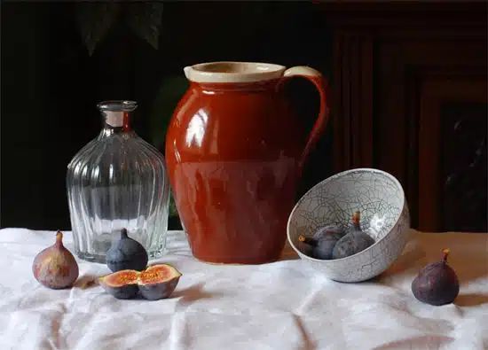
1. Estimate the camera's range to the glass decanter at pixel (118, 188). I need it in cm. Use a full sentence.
The distance from the camera to the glass decanter at pixel (118, 188) is 152.3 cm.
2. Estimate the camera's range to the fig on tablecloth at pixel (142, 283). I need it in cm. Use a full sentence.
The distance from the camera to the fig on tablecloth at pixel (142, 283) is 137.8 cm.
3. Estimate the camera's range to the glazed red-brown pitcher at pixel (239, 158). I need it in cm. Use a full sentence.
The distance from the camera to the glazed red-brown pitcher at pixel (239, 158) is 145.5 cm.
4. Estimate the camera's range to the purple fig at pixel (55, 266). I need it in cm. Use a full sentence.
The distance from the camera to the purple fig at pixel (55, 266) is 140.8 cm.
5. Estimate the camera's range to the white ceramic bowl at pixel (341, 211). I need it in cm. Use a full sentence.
The distance from the camera to the white ceramic bowl at pixel (341, 211) is 153.1 cm.
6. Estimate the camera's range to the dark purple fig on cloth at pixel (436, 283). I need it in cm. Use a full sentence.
The distance from the camera to the dark purple fig on cloth at pixel (436, 283) is 134.4 cm.
